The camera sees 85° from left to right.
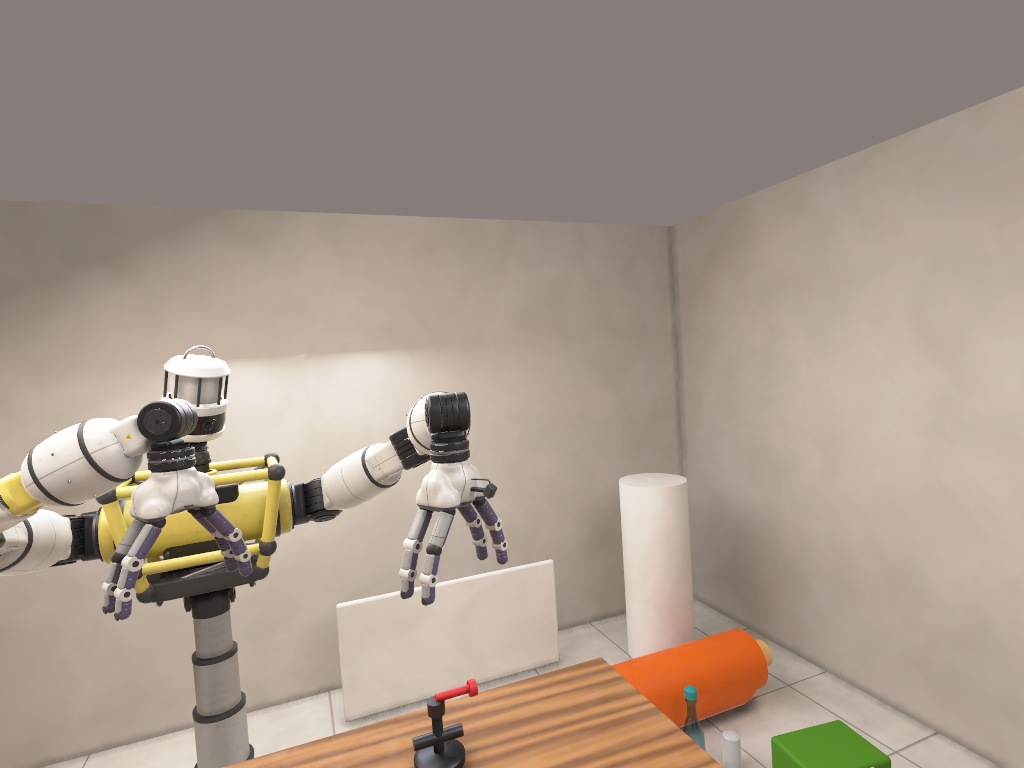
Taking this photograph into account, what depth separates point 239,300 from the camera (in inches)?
103.72

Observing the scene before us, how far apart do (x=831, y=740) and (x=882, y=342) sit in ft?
5.034

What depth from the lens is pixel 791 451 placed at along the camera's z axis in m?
2.803

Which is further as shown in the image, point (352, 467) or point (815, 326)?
point (815, 326)

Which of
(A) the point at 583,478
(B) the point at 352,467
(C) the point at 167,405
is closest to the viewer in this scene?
(C) the point at 167,405

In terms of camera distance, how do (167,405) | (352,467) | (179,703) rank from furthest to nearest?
(179,703) → (352,467) → (167,405)

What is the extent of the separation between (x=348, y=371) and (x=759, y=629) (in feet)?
8.669

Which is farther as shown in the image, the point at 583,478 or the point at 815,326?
the point at 583,478

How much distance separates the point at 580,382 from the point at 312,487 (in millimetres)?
1855

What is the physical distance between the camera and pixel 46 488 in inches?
41.06

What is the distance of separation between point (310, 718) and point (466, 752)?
1.857 metres

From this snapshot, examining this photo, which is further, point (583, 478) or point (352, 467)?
point (583, 478)

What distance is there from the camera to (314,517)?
1.831 m

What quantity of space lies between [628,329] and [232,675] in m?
2.642

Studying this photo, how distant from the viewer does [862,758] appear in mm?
1833

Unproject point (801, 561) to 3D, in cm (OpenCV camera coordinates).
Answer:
(145.6, 89.3, 279.5)

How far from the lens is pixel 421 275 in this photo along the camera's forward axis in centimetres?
295.5

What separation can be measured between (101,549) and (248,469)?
1.119m

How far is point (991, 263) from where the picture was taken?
1.954 meters

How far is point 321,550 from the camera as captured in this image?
2784mm

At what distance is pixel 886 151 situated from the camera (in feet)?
7.419

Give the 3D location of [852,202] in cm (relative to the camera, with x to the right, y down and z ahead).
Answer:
(147.7, -78.7, 241.1)

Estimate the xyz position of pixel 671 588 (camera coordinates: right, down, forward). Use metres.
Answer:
(0.777, 0.996, 2.707)
